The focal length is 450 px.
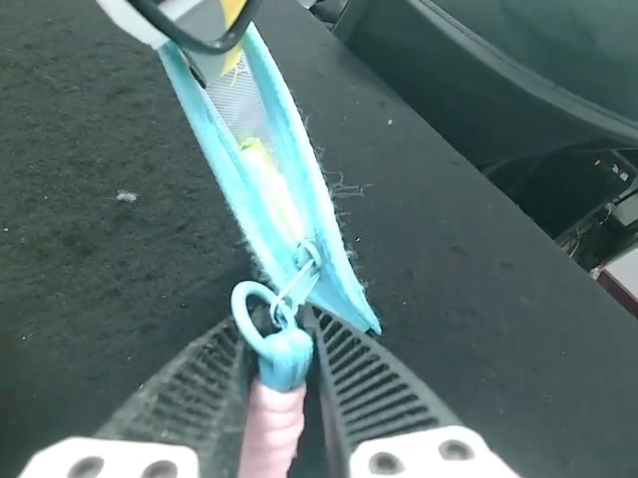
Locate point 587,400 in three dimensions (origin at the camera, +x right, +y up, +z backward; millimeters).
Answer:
(218, -132, -359)

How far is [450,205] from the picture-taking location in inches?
16.92

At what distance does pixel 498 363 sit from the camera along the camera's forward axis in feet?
1.14

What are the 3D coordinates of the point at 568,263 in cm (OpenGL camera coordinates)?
(25.1, -2.8, -44.7)

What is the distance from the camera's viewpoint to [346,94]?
0.47m

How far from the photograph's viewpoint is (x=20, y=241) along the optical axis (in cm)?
26.2

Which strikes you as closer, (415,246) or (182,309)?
(182,309)

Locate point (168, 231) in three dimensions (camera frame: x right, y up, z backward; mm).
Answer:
(-97, 2, -301)

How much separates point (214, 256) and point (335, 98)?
9.19 inches

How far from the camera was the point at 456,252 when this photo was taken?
0.40 meters

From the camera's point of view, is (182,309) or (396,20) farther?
(396,20)

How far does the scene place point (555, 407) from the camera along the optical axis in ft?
1.13

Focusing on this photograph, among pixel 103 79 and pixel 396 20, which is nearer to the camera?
pixel 103 79

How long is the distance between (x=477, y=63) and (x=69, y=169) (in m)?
0.43

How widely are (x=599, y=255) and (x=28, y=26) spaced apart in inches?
62.29

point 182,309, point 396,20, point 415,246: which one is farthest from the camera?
point 396,20

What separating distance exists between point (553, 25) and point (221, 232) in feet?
1.46

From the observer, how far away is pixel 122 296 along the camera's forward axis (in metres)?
0.27

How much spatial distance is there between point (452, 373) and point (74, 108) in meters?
0.34

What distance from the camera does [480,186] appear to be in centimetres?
46.4

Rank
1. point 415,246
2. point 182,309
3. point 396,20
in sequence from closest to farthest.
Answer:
point 182,309
point 415,246
point 396,20

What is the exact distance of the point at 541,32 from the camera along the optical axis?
50.8 centimetres

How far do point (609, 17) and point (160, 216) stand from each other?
51.2 centimetres
